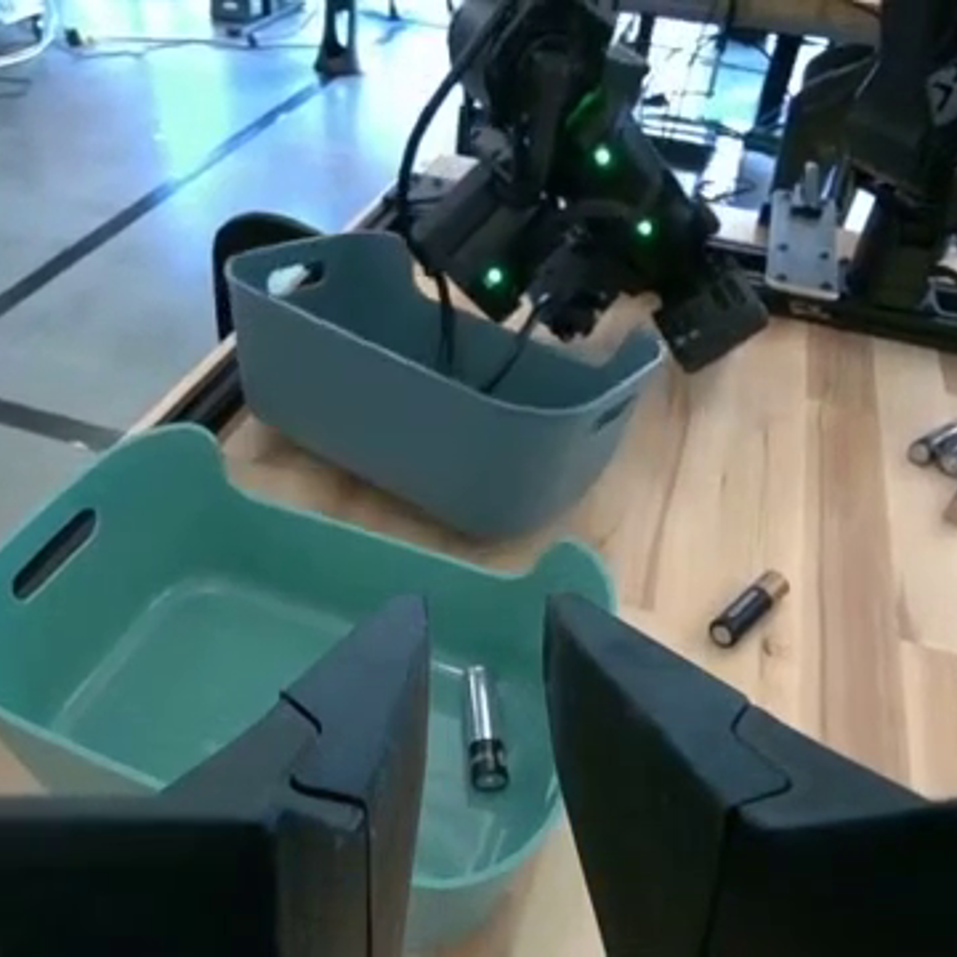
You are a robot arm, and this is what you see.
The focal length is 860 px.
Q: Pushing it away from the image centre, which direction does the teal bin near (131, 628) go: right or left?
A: left
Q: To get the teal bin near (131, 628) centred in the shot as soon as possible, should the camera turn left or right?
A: left
